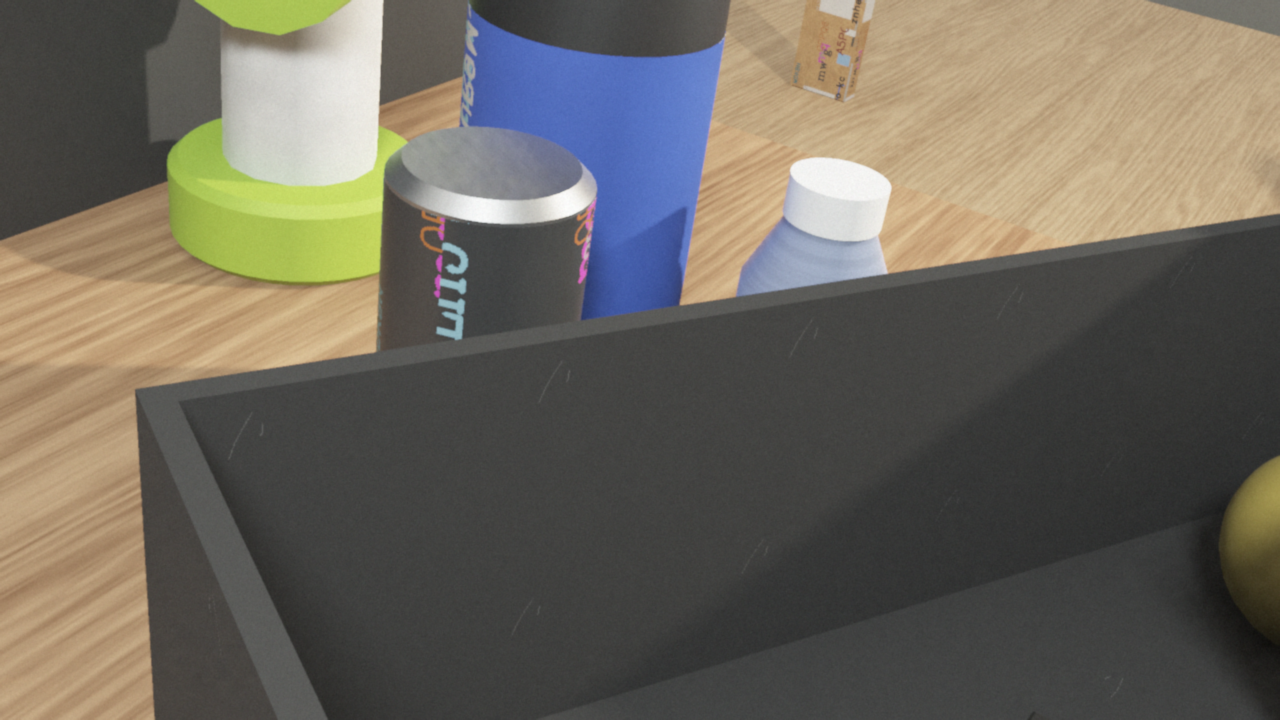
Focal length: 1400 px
The camera is separated from the point at (24, 651) by 14.5 inches.
From the lens, the point at (1096, 298) is about 15.5 inches away.
For the point at (726, 91) versus the point at (547, 565), the deeper object is the point at (726, 91).
From the lens, the point at (701, 578) is about 14.6 inches away.
A string stretched from the point at (637, 552) to the point at (1096, 298) would measure 5.9 inches.
The point at (637, 552) lies at roughly 13.9 inches from the camera.
Measured from the camera, the point at (120, 150) is 23.1 inches away.
